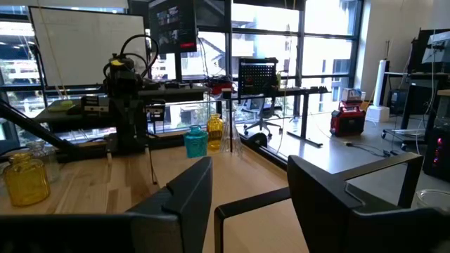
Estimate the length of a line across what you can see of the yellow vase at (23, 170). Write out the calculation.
Real size ≈ 10.5 cm
Opposite edges: (19, 153), (32, 204)
Apparent size = √((32 - 19)² + (204 - 153)²) = 53 px
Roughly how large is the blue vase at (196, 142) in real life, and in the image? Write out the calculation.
Real size ≈ 9.5 cm
Opposite edges: (194, 125), (198, 156)
Apparent size = √((198 - 194)² + (156 - 125)²) = 31 px
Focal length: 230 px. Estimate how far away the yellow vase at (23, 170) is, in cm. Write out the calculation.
Depth = focal length × real size / apparent size = 230 × 10.5 / 53 = 45.6 cm
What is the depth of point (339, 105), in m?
3.777
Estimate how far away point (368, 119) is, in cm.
425.1
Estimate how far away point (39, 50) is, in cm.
267.4
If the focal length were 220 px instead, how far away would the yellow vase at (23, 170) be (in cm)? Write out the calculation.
Depth = focal length × real size / apparent size = 220 × 10.5 / 53 = 43.6 cm
